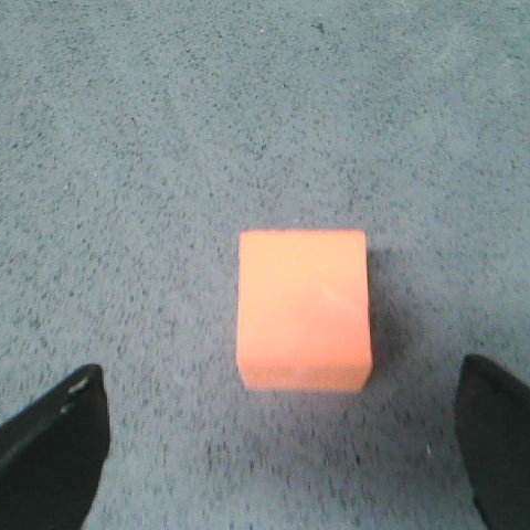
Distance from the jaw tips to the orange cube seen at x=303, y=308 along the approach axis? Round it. 12 cm
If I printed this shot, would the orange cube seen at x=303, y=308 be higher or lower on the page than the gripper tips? higher
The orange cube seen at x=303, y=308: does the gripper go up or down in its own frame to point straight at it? down
